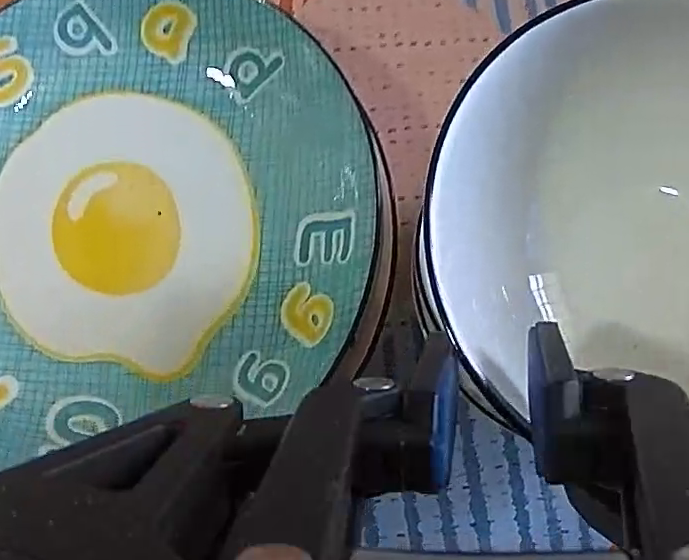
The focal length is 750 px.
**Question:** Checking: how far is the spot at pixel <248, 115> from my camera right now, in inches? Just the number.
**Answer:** 11.1

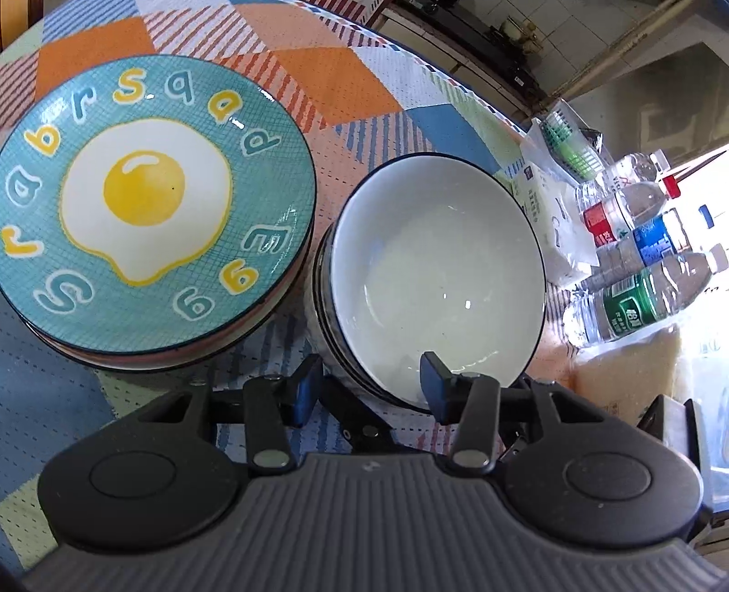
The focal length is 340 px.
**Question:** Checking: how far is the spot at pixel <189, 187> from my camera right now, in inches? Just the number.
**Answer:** 6.8

